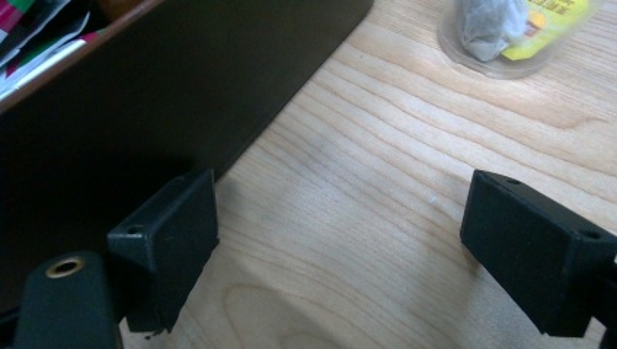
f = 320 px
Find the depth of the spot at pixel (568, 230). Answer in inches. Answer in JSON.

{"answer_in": 2.3}

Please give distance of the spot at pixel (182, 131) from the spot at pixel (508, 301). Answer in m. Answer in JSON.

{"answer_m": 0.102}

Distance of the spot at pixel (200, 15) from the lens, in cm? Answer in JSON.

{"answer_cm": 6.6}

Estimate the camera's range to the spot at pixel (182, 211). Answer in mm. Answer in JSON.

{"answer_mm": 66}

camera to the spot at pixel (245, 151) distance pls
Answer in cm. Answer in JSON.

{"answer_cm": 11.6}

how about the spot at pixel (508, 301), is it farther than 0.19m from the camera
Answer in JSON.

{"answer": false}

